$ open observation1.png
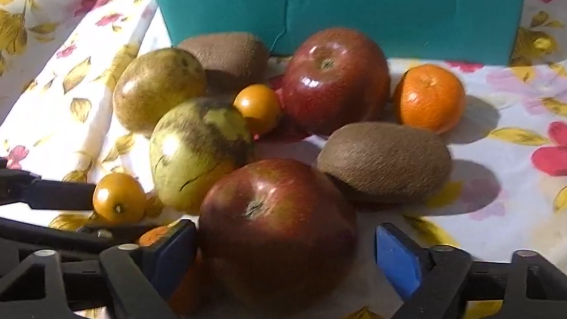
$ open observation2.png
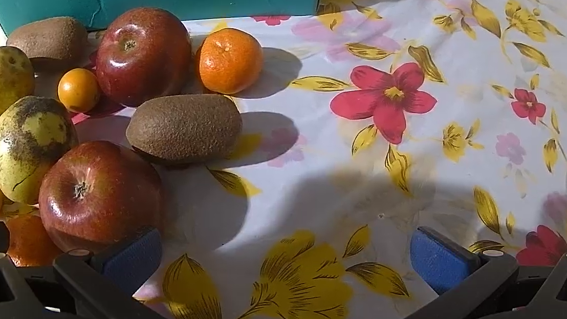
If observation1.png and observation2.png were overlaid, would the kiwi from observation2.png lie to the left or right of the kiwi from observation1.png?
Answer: left
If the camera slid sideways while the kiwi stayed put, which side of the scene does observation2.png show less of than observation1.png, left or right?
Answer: left
